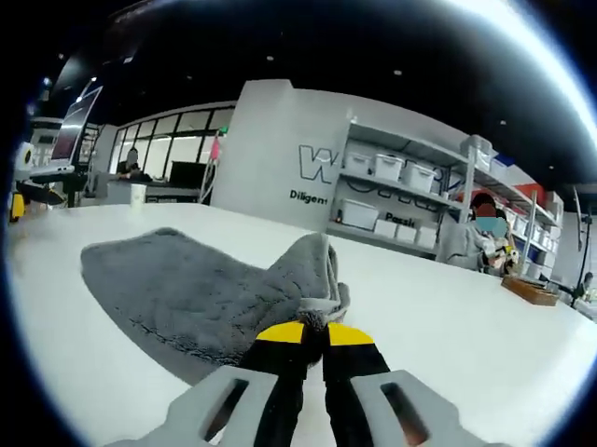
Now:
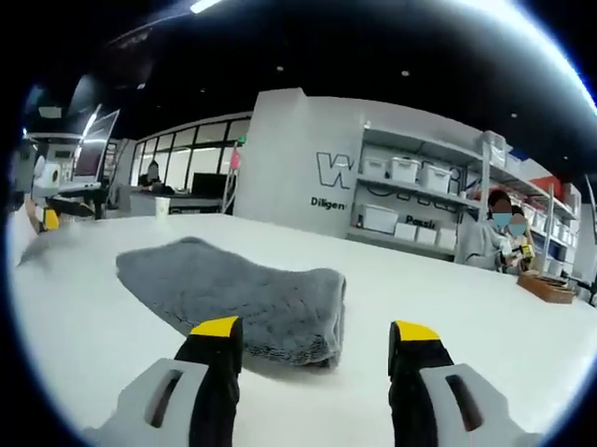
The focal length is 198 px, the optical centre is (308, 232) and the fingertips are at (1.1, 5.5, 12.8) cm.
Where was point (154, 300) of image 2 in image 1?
[117, 304]
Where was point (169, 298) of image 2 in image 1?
[137, 302]
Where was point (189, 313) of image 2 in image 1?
[160, 322]
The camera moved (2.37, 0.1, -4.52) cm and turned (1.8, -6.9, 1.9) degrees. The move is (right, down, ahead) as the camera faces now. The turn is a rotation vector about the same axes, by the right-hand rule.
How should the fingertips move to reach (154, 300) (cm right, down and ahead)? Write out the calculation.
In image 1: (117, 304)
Lens distortion: too large to triangulate
Depth by eye ≈ 17.2 cm
Right of the camera ≈ -18.4 cm
Down from the camera ≈ 8.1 cm
From the fingertips = (right, down, depth) − fingertips = (-18.4, 8.1, 17.2) − (1.1, 5.5, 12.8) = (-19.5, 2.6, 4.4) cm
Between the fingers? no
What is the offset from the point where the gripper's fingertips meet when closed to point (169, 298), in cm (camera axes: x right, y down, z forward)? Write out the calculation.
In image 1: (137, 302)
Lens distortion: too large to triangulate
Depth by eye ≈ 18.3 cm
Right of the camera ≈ -16.6 cm
Down from the camera ≈ 7.9 cm
From the fingertips = (right, down, depth) − fingertips = (-16.6, 7.9, 18.3) − (1.1, 5.5, 12.8) = (-17.7, 2.4, 5.5) cm
Between the fingers? no
